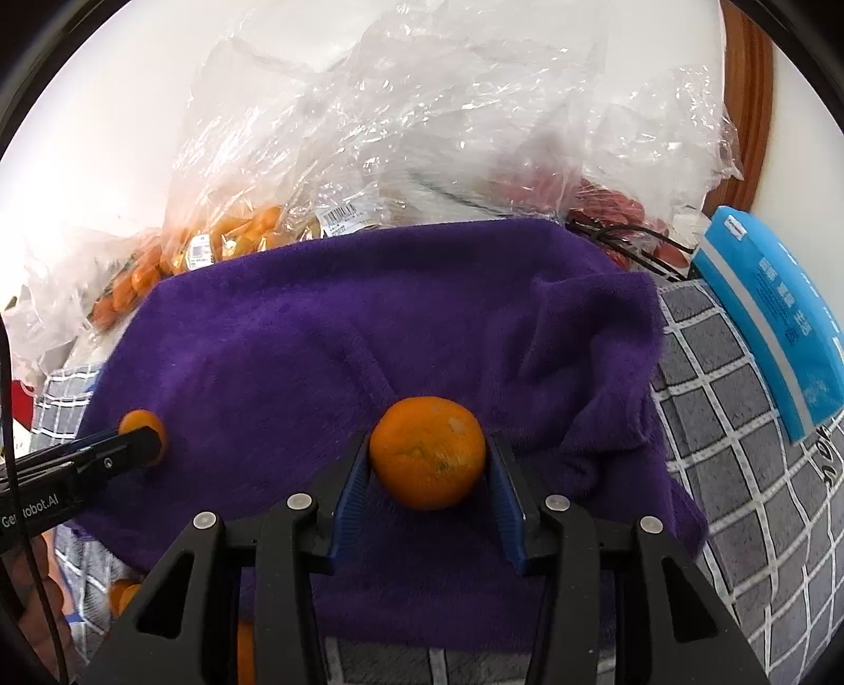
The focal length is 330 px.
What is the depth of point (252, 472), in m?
0.135
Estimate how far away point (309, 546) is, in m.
0.062
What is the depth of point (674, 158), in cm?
19.5
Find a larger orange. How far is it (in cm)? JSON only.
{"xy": [427, 460], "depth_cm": 9.2}
